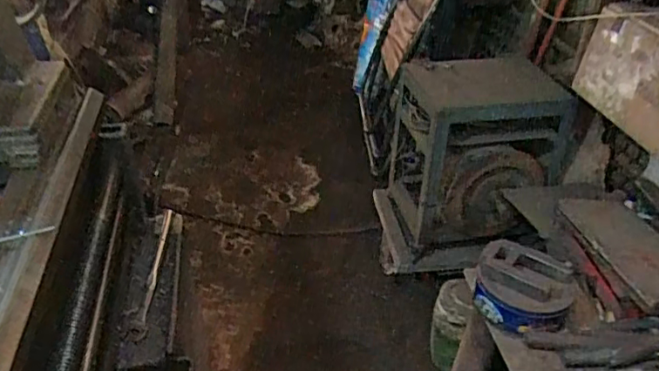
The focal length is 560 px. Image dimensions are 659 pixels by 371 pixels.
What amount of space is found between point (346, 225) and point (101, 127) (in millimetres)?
1207

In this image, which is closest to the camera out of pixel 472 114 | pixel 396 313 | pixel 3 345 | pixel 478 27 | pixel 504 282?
pixel 3 345

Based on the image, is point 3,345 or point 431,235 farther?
point 431,235

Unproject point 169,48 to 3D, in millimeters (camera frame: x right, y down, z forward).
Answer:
(-725, -622, 2538)

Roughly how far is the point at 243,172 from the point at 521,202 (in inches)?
50.55

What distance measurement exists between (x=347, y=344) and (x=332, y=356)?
0.190ft

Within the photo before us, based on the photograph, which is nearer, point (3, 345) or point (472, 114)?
point (3, 345)

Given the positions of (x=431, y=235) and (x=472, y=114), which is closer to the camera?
(x=472, y=114)

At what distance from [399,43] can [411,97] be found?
27.46 inches

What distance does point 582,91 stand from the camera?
143.4cm

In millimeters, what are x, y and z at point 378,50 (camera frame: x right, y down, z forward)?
(221, -607, 2510)

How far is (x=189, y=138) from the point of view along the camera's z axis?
2471 millimetres

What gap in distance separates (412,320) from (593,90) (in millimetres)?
814

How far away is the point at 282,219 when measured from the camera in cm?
215.7

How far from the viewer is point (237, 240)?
2.038 metres

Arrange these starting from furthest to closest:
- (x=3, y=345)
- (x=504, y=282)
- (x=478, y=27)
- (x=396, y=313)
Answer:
(x=478, y=27) > (x=396, y=313) > (x=504, y=282) > (x=3, y=345)

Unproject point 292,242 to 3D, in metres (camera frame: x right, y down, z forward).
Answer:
(-0.137, 0.211, 2.072)

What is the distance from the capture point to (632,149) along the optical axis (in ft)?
5.274

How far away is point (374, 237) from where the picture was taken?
2.043m

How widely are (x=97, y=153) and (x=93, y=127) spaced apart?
0.048m

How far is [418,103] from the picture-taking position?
155.6 centimetres

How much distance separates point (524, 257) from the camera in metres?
1.135

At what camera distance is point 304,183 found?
7.756 ft
